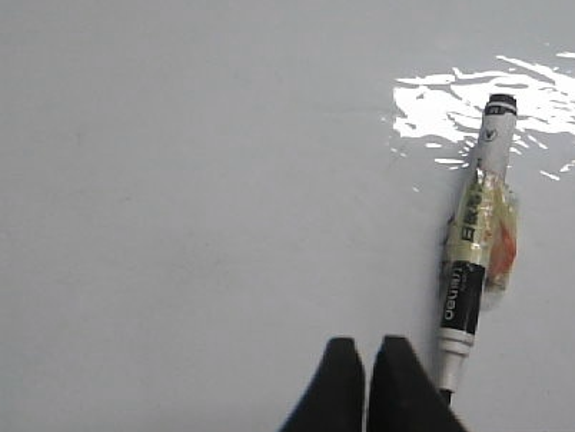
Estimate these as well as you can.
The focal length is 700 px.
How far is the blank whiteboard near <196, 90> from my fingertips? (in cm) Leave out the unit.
25.4
